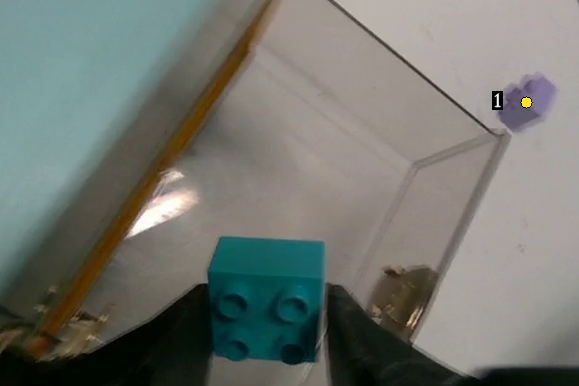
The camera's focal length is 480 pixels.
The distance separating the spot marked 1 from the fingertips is 12.4 in.
